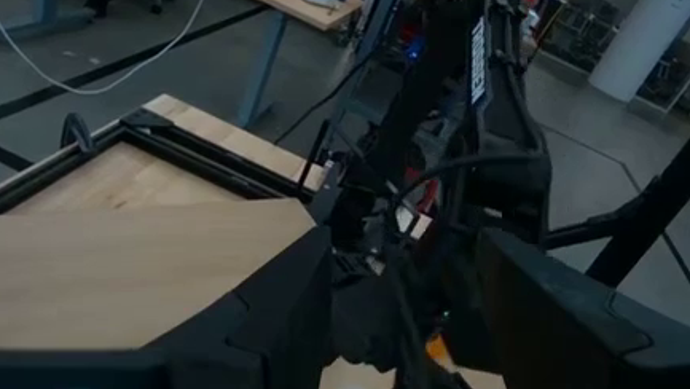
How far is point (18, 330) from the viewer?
0.446m

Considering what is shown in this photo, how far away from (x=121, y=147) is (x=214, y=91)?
2194 millimetres

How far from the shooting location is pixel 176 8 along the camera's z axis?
3.627m

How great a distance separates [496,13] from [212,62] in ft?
9.598

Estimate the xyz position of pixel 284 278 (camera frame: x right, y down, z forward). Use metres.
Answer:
(-0.009, 0.013, 0.080)

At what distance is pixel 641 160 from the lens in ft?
14.863

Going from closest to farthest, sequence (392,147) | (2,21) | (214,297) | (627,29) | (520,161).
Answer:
1. (520,161)
2. (214,297)
3. (392,147)
4. (2,21)
5. (627,29)

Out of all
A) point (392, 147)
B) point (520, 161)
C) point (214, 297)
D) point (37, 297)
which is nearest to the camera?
point (520, 161)

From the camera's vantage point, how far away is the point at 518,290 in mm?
85

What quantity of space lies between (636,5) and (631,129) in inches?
47.04

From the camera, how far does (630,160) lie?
441.5 cm

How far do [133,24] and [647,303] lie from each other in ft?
11.236

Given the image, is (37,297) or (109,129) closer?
(37,297)

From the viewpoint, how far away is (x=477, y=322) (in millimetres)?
339

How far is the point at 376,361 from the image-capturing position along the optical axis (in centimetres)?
37.9

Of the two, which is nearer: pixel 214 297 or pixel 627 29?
pixel 214 297

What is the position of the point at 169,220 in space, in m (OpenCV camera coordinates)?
(-0.207, 0.030, 0.622)

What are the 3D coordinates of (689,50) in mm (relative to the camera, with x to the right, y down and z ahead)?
(3430, -1434, 4894)

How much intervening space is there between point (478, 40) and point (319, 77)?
317.3 cm

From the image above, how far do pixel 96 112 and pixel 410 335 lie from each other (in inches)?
90.07

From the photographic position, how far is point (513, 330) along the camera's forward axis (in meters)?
0.088

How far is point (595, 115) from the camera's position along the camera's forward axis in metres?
4.909

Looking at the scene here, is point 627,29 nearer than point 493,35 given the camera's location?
No
